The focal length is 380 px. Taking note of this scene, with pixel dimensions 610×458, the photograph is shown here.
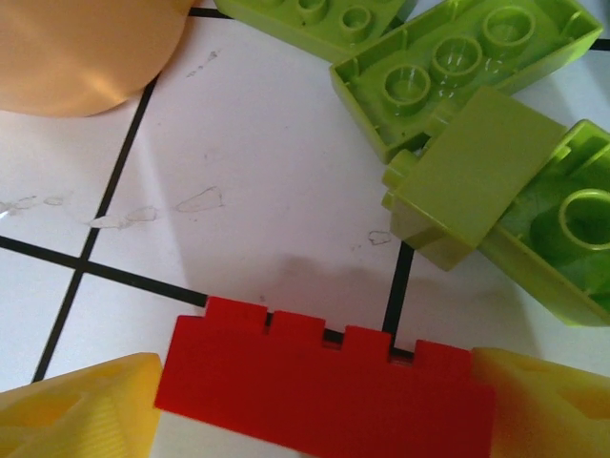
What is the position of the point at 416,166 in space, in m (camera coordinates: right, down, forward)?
(0.023, -0.014, 0.078)

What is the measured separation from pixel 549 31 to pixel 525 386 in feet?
0.30

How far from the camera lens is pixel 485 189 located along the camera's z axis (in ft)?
0.24

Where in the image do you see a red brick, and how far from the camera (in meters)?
(324,402), 0.070 meters

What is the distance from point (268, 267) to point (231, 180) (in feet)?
0.10

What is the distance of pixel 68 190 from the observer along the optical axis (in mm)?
132

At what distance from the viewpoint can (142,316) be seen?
115mm

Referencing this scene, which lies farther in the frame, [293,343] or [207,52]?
[207,52]

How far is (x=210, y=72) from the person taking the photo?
0.13 meters

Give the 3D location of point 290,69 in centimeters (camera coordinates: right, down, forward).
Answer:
(-0.5, -5.5, 12.6)

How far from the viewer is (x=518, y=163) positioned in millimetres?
74

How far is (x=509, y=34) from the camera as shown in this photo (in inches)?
4.08

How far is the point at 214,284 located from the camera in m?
0.11

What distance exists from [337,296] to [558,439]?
5.7 cm

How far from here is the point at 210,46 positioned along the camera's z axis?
0.14 meters

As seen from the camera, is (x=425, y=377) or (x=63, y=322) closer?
(x=425, y=377)

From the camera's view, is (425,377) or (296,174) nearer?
(425,377)

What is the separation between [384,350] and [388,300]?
0.098 ft
